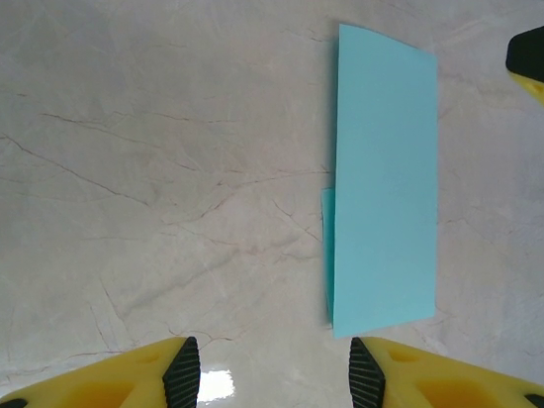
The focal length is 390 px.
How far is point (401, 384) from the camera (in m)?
0.066
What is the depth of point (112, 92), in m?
0.167
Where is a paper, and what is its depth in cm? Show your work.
Position in the image: (385, 257)
Edges: (380, 326), (390, 38)
Span in pixels = sqrt((390 - 380)**2 + (326 - 38)**2) = 288 px
True span ~ 20.6 cm
Depth = focal length * true span / span in pixels = 390 * 20.6 / 288 = 27.9 cm
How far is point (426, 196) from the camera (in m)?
0.307
